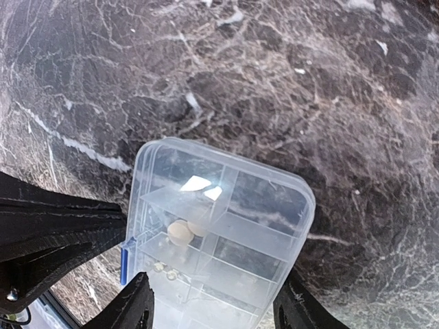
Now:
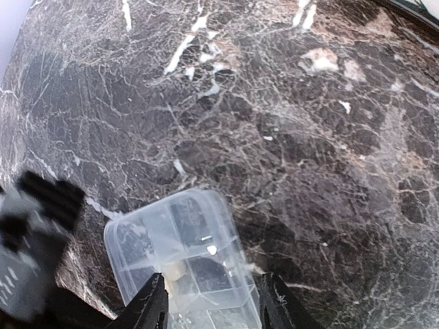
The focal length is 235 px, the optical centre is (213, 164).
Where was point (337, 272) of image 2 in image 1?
[367, 224]
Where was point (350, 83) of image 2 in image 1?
[388, 25]
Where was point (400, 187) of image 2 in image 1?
[433, 138]
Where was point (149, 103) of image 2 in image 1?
[156, 33]
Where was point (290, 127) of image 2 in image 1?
[325, 61]
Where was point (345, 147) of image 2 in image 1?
[382, 88]
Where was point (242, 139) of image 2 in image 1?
[270, 70]
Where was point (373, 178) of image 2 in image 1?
[408, 125]
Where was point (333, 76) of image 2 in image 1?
[369, 15]
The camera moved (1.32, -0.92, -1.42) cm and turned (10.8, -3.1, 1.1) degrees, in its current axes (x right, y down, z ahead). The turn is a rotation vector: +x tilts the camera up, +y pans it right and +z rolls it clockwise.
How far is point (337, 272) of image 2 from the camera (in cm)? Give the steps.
Match in image 1: (367, 224)
Lens distortion: too large to triangulate
Depth by eye ≈ 8.2 cm
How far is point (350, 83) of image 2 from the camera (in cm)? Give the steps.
Match in image 1: (388, 25)
Lens distortion: too large to triangulate
Depth by eye ≈ 8.1 cm
